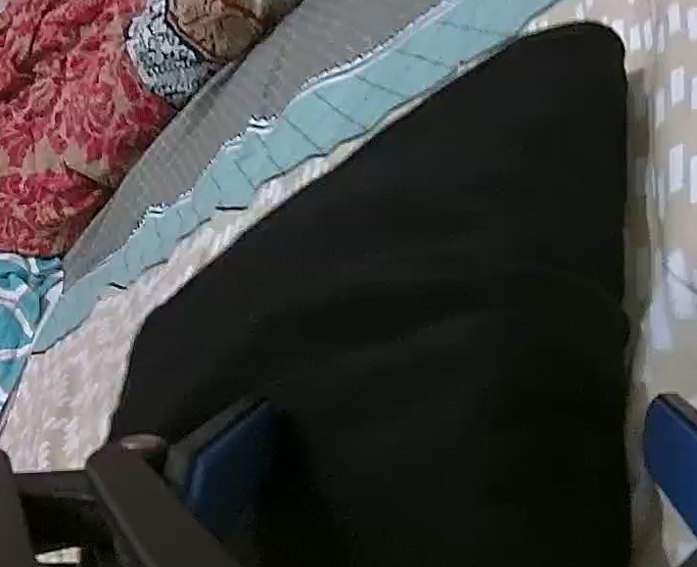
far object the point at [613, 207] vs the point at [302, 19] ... point at [302, 19]
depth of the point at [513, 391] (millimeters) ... 132
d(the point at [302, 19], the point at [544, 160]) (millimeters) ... 493
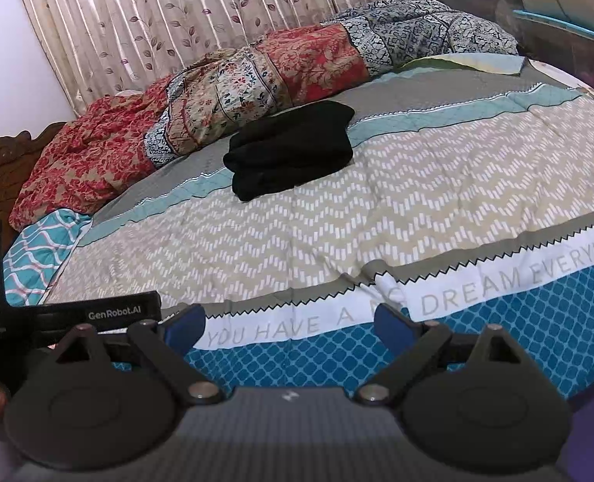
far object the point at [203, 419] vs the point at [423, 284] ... point at [423, 284]
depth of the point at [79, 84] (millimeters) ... 1083
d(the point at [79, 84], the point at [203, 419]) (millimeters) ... 1814
